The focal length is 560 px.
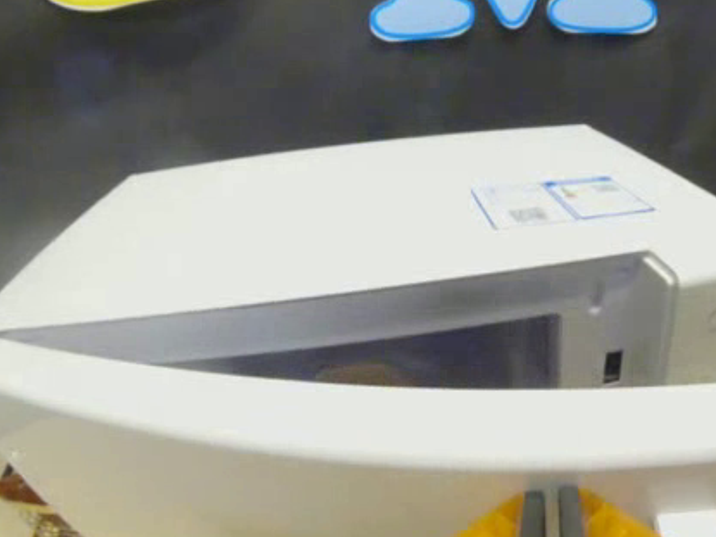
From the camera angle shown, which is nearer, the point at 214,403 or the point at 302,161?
the point at 214,403

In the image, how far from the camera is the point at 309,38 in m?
0.57

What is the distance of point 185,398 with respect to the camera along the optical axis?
0.16 meters

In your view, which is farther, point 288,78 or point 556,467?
point 288,78

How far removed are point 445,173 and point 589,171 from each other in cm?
9.7

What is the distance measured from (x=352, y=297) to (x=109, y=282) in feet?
0.45

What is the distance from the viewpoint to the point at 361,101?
61.0 cm

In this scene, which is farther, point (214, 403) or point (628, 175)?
point (628, 175)

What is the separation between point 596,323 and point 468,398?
5.08 inches

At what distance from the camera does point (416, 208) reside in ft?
1.01

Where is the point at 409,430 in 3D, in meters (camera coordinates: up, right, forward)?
(-0.047, 0.011, 0.138)

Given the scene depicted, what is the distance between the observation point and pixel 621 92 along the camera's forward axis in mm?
600

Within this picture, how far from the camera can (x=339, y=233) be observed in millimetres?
287

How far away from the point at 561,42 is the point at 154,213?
50.2 cm

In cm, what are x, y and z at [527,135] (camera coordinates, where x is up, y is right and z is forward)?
(13.1, 14.1, 44.5)

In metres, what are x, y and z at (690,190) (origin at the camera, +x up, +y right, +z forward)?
(0.053, 0.194, 0.279)

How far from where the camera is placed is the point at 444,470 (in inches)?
5.12

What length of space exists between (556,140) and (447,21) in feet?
0.84

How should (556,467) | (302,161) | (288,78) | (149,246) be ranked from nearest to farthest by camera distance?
(556,467), (149,246), (302,161), (288,78)

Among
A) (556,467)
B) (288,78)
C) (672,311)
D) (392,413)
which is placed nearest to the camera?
(556,467)

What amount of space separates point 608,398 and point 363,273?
0.421 feet

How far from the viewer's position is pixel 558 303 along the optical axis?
0.23 metres

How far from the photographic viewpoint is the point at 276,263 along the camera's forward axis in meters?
0.26
